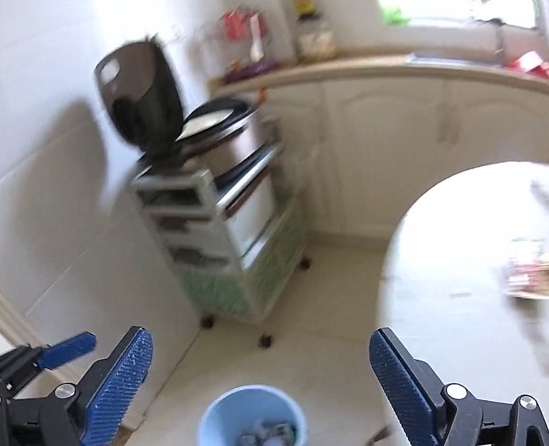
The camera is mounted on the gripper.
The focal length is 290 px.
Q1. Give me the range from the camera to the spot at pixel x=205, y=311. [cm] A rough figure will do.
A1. Around 111 centimeters.

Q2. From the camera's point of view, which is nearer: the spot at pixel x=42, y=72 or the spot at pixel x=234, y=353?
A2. The spot at pixel x=42, y=72 is nearer.

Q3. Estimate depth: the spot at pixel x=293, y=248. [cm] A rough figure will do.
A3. 115 centimeters from the camera.

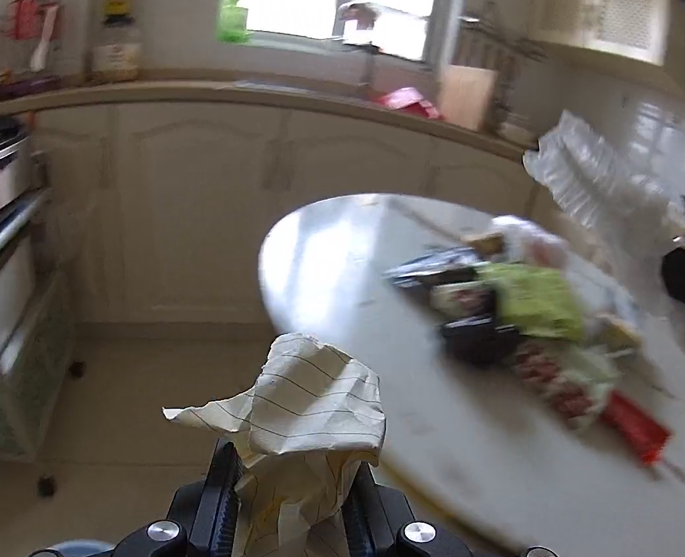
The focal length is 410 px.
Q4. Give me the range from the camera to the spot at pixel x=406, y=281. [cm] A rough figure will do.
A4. Around 37 centimeters.

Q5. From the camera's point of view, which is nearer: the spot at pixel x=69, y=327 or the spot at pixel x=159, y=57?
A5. The spot at pixel x=69, y=327 is nearer.

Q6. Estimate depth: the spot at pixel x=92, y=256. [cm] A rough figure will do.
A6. 102 centimeters from the camera.

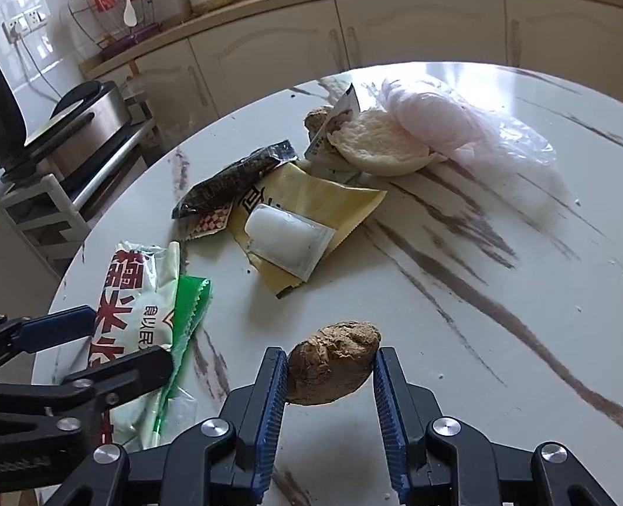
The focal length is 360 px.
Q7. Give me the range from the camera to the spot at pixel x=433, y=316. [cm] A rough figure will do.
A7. Around 15 centimeters.

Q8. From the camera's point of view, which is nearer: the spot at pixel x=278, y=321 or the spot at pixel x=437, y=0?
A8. The spot at pixel x=278, y=321 is nearer.

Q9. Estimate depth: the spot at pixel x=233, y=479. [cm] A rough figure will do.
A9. 6 centimeters from the camera.

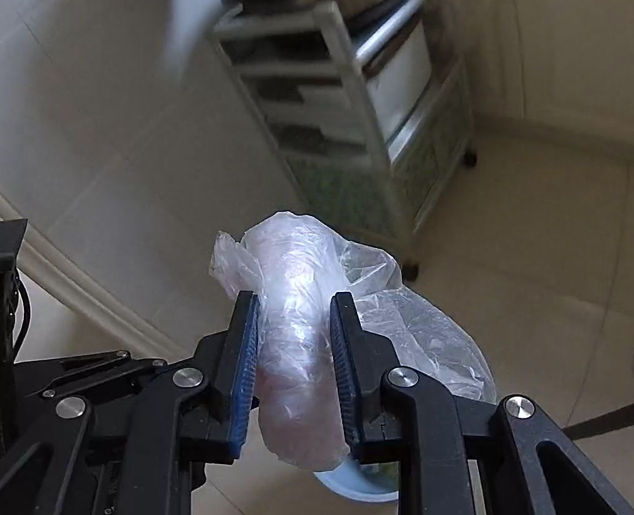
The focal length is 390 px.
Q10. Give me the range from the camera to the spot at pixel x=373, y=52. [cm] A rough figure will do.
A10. Around 55 centimeters.

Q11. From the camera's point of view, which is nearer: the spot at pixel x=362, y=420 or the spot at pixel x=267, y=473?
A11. The spot at pixel x=362, y=420 is nearer.

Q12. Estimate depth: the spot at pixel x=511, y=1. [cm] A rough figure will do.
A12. 67 centimeters from the camera.

